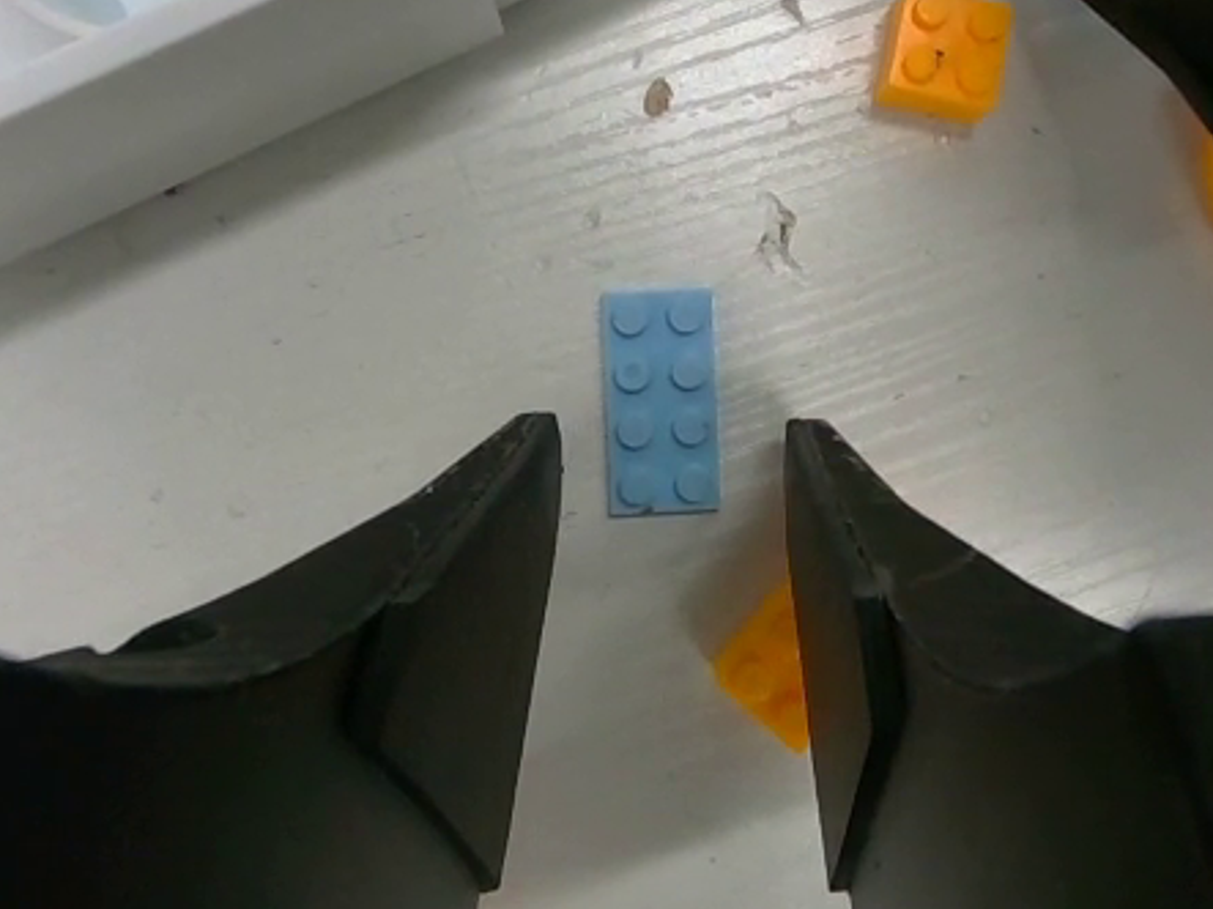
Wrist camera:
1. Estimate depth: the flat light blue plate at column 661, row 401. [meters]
Roughly 0.155 m.
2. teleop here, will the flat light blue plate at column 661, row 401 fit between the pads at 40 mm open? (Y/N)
Y.
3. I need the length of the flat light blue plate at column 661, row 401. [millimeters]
Approximately 33 mm.
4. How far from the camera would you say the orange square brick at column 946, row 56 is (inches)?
About 6.0 in.
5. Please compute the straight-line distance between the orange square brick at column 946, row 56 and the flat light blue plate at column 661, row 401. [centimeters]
They're about 6.4 cm apart.
